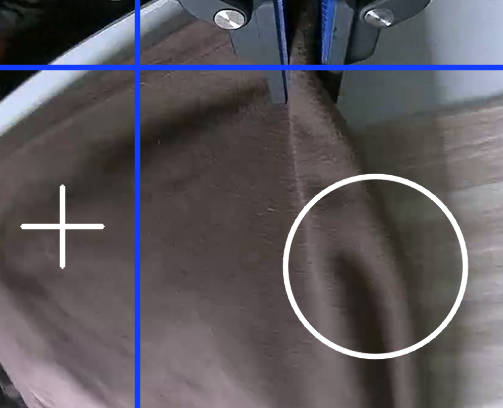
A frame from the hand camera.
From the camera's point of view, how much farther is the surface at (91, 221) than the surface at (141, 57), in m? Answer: 0.035
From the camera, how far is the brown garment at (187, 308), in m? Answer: 0.202
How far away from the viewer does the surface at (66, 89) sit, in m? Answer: 0.211
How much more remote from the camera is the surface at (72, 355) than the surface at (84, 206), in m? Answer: 0.037
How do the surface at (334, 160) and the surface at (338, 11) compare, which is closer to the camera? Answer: surface at (338, 11)
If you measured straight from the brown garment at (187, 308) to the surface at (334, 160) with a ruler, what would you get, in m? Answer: 0.122
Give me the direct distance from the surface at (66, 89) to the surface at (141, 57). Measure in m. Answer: 0.066
